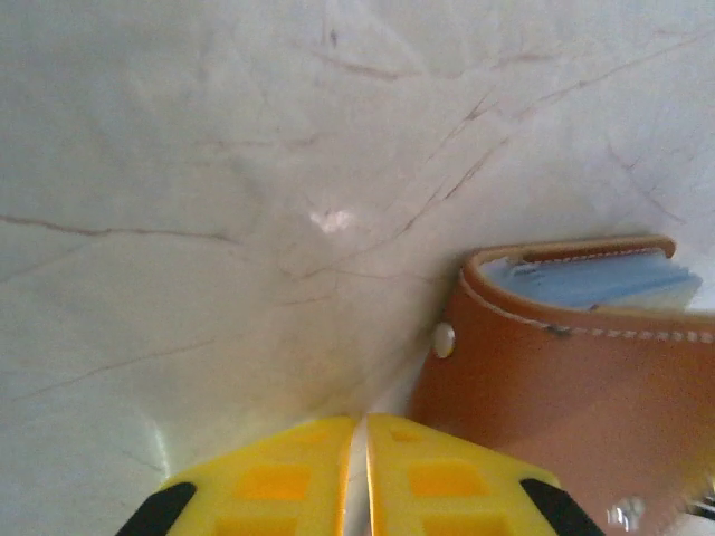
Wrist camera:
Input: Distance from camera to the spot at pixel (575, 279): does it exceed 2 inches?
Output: yes
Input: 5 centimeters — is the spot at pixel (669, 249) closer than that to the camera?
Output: no
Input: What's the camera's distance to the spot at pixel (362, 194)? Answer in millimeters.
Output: I'd estimate 61 millimeters.
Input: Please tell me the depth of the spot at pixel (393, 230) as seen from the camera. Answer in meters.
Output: It's 0.068 meters away.
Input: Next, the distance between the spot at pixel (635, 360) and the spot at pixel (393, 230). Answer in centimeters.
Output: My estimate is 4.3 centimeters.
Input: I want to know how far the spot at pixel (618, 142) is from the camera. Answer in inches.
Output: That's 3.3 inches.
